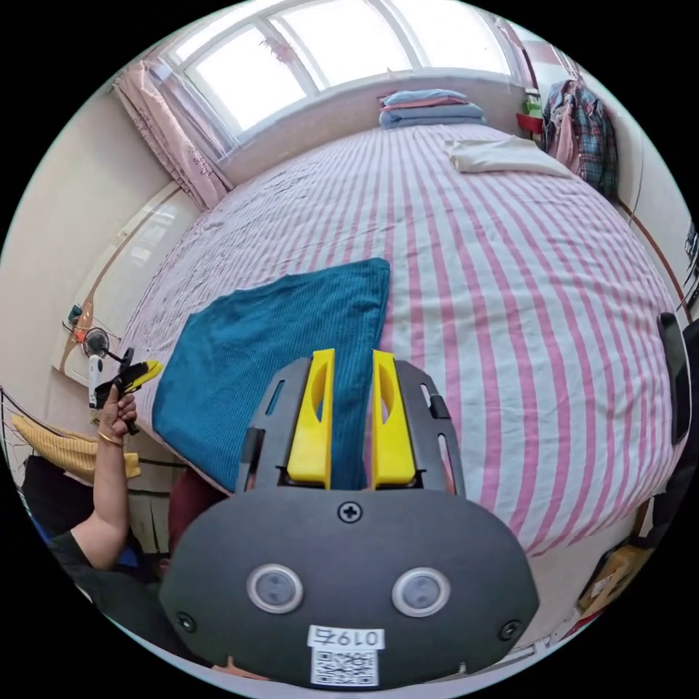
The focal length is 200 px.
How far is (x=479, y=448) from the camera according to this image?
170 millimetres

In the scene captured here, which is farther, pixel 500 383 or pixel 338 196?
pixel 338 196

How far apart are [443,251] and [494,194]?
250 millimetres

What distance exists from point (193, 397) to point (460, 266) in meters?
0.56

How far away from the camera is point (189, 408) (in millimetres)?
341

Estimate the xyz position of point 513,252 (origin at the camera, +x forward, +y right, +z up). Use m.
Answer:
(0.234, 0.251, 0.159)

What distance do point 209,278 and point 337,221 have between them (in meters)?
0.57

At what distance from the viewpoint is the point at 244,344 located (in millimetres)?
359

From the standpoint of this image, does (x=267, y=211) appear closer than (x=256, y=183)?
Yes

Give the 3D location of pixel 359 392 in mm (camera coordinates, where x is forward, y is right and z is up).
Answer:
(231, 8, -42)

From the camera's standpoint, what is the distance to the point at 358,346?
0.854 feet

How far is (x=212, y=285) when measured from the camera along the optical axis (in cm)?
60.6

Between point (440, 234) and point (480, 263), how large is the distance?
0.339 ft

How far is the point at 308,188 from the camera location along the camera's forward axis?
669mm

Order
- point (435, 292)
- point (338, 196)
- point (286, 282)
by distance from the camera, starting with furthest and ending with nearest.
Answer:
1. point (338, 196)
2. point (286, 282)
3. point (435, 292)

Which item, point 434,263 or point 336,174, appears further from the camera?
point 336,174

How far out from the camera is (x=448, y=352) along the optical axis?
0.762 ft

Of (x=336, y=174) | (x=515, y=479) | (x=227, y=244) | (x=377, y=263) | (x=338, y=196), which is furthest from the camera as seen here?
(x=227, y=244)

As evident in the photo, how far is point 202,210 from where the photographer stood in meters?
1.64

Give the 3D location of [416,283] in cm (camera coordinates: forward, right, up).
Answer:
(28.6, 9.7, 10.7)

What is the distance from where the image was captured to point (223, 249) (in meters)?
0.75

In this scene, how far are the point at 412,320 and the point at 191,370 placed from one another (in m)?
0.50

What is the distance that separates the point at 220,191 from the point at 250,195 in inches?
44.83
